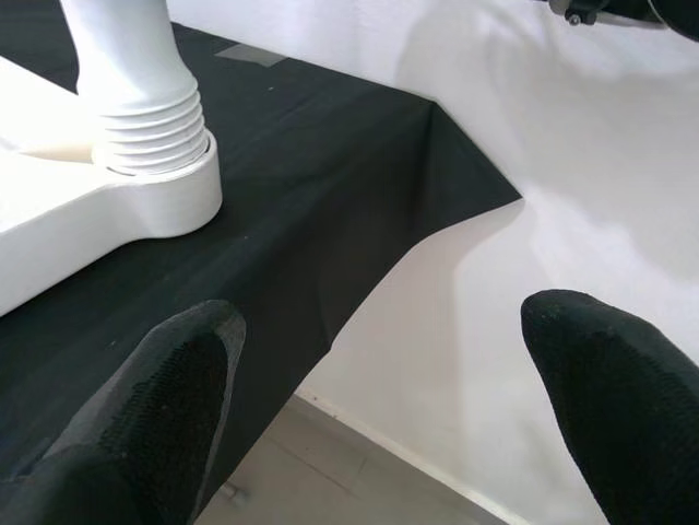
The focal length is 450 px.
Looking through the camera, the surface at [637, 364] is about 7.0 cm away.
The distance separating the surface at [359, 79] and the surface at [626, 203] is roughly 26.4 cm.
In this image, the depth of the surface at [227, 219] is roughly 27.2 cm.
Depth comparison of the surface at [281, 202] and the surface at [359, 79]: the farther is the surface at [359, 79].
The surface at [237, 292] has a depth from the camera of 24.1 cm.
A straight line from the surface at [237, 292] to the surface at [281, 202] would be 7.3 cm long.
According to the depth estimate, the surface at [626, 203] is 37.9 cm from the camera.
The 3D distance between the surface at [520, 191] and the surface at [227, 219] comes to 28.6 cm.
